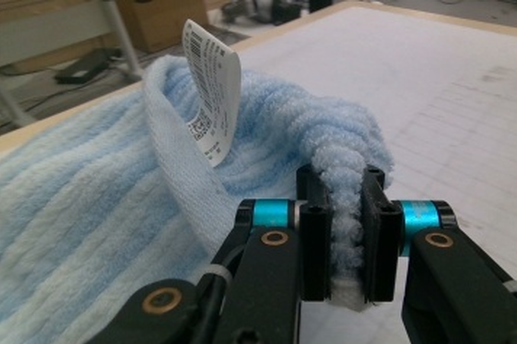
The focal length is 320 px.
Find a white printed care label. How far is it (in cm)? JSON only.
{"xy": [212, 60], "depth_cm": 15.1}
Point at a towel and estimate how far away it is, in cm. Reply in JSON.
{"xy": [119, 202], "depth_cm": 16.1}
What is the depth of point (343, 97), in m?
0.331
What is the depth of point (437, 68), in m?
0.375
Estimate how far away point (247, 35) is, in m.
2.168
